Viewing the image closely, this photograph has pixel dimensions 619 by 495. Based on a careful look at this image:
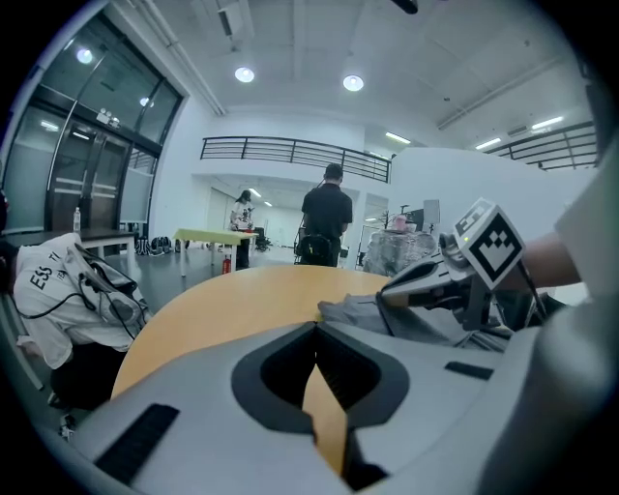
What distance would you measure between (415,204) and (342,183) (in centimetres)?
202.0

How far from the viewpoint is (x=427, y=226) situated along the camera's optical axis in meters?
2.165

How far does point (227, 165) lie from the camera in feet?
12.060

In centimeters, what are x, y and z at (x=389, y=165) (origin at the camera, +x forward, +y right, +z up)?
(400.1, 244.5, 268.0)

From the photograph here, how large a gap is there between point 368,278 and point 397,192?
12.786ft

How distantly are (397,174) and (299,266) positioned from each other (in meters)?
4.386

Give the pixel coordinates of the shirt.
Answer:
(426, 324)

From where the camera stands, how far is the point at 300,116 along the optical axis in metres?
3.763

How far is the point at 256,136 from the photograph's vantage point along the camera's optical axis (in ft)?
12.027

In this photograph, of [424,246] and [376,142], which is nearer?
[424,246]

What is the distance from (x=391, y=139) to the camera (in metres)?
4.638

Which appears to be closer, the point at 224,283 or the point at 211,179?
the point at 224,283

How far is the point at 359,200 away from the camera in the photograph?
401.2 centimetres

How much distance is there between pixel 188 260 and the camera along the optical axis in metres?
2.759

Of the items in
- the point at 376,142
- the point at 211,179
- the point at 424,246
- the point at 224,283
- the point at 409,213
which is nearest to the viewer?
the point at 224,283

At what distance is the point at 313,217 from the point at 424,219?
206.4cm

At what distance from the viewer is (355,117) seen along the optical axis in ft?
12.379

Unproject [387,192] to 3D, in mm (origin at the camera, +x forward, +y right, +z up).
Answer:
(3987, 2251, 1711)
